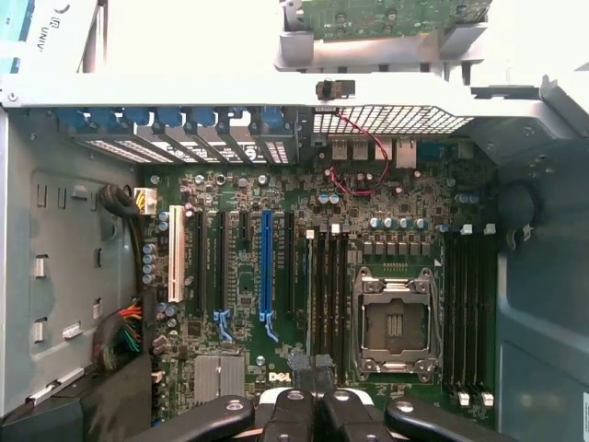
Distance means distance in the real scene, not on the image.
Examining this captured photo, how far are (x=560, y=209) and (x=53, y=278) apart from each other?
1.122 feet

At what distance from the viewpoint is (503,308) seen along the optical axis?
0.320 m

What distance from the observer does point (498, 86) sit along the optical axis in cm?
19.5

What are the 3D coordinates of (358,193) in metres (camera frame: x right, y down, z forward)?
(0.059, -0.028, 0.329)

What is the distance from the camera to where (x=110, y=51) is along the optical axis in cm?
35.5

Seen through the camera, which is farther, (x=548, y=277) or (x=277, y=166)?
(x=277, y=166)

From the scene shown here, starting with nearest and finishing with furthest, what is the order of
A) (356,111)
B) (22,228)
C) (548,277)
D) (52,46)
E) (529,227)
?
(22,228)
(356,111)
(548,277)
(529,227)
(52,46)

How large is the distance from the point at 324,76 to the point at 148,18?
0.267 meters

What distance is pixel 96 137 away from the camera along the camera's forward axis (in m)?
0.236

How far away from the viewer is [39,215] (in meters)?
0.215

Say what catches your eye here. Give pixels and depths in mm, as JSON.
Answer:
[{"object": "green motherboard", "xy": [276, 275], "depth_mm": 333}]

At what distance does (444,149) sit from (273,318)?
0.714ft

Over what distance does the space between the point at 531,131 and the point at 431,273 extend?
0.153 meters

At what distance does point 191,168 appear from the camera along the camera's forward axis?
337 millimetres

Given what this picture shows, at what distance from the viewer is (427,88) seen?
0.592 ft

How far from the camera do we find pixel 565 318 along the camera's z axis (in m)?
0.244

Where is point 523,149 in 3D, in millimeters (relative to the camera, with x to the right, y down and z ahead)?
(152, -50, 238)

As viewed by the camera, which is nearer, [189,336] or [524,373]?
[524,373]
